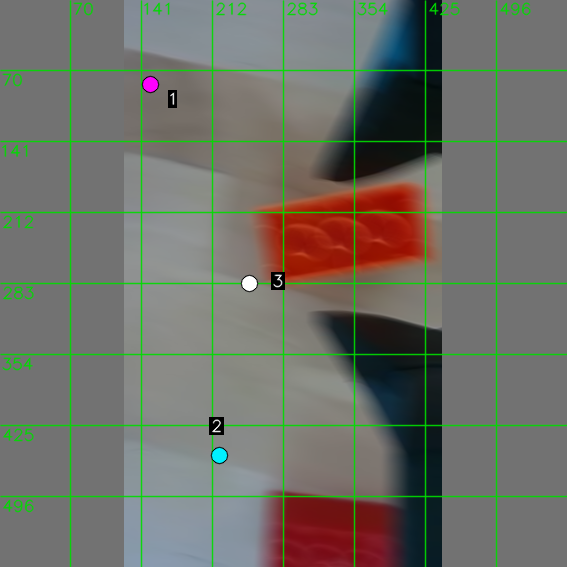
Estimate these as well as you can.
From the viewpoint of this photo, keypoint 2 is 16 cm away.
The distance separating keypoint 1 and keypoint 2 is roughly 19 cm.
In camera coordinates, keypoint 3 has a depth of 15 cm.
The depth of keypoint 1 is 15 cm.
